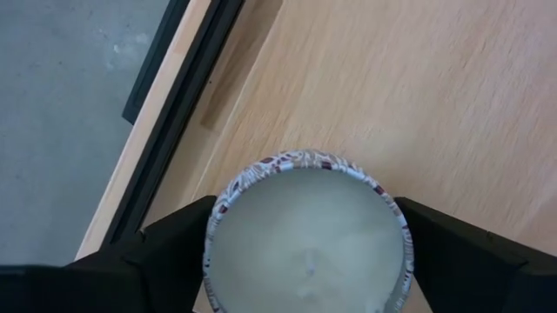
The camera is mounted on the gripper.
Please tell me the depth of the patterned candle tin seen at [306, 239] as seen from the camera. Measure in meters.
About 0.079 meters from the camera.
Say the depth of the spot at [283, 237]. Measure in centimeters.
The depth is 7.9 centimeters.
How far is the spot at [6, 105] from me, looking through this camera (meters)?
Roughly 1.045 meters from the viewpoint.
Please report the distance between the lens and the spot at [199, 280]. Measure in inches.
The camera is 3.5 inches from the spot at [199, 280].
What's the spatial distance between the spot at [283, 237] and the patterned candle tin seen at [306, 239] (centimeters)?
They're about 0.7 centimeters apart.
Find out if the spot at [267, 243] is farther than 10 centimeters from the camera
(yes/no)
No
